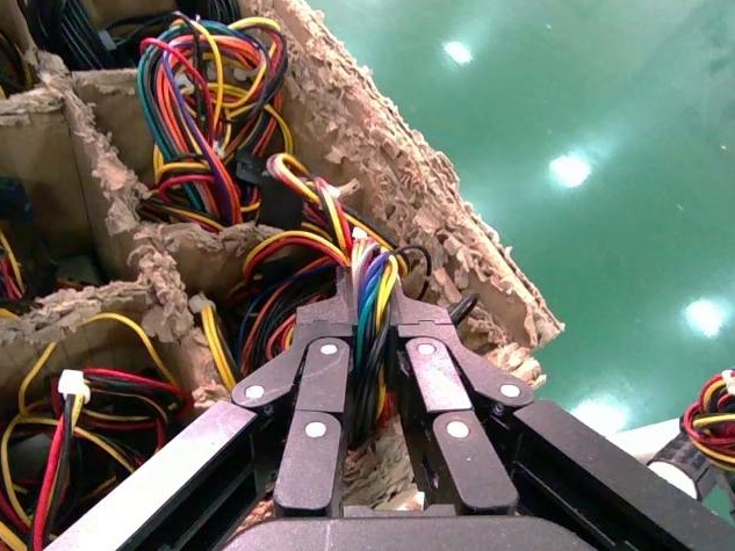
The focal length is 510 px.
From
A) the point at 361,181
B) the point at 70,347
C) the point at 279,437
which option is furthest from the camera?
the point at 361,181

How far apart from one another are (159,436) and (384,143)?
0.14 m

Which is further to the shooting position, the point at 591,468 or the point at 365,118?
the point at 365,118

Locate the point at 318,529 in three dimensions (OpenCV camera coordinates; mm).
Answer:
(-6, 32, 62)

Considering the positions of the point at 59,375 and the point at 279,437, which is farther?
the point at 59,375

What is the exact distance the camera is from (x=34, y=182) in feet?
0.62

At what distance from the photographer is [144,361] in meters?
0.17

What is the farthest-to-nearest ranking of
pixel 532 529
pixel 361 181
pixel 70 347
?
pixel 361 181
pixel 70 347
pixel 532 529

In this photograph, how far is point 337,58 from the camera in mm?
211

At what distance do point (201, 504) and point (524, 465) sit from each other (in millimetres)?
57

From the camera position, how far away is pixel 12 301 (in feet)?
0.46

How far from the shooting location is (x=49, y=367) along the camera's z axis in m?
0.15

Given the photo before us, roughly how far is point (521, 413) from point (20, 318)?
138mm

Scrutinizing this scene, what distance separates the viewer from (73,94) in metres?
0.18

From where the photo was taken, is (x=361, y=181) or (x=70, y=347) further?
(x=361, y=181)

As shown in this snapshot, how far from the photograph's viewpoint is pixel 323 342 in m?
0.12

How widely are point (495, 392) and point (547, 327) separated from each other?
0.09m

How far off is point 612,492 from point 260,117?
0.681 feet

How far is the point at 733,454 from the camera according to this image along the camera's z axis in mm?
209

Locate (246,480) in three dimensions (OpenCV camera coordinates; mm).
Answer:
(-22, 38, 91)

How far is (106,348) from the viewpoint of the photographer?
15.8 centimetres

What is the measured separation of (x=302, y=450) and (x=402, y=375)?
0.04 metres

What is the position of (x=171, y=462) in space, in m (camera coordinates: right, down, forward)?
(-0.032, 0.030, 0.079)
